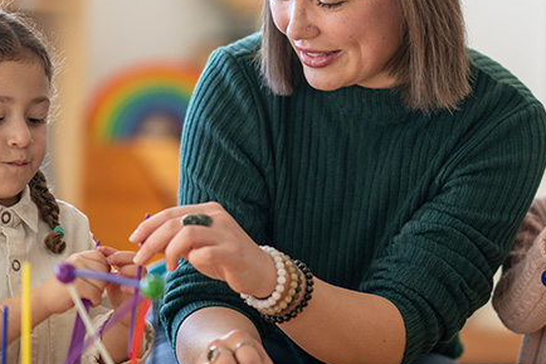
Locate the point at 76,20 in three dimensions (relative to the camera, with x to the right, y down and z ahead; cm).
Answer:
(-60, -50, 405)

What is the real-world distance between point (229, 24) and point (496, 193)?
10.6 feet

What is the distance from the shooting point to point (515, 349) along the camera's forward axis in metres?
4.03

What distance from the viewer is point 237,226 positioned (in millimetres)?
1271

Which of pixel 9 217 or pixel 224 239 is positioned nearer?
pixel 224 239

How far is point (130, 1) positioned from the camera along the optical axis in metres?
4.51

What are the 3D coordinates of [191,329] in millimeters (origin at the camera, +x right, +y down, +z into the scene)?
(-88, 161, 1449)

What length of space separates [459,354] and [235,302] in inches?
17.4

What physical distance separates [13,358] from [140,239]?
0.23 metres

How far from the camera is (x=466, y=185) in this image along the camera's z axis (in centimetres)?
154

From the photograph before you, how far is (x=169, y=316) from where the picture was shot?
5.03ft

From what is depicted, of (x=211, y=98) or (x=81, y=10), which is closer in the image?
(x=211, y=98)

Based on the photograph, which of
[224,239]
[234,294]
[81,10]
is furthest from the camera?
[81,10]

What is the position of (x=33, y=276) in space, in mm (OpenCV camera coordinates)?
(-276, 108, 1537)

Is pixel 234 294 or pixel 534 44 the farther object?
pixel 534 44

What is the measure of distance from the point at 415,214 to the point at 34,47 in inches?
19.8

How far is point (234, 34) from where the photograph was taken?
15.3 ft

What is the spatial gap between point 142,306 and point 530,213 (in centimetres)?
60

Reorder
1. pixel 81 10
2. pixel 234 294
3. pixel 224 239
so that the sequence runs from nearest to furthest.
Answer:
pixel 224 239, pixel 234 294, pixel 81 10

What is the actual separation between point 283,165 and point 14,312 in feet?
1.42

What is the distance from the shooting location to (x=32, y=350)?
1471 millimetres

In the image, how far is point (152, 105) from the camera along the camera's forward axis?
4341mm

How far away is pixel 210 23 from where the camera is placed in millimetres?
4669
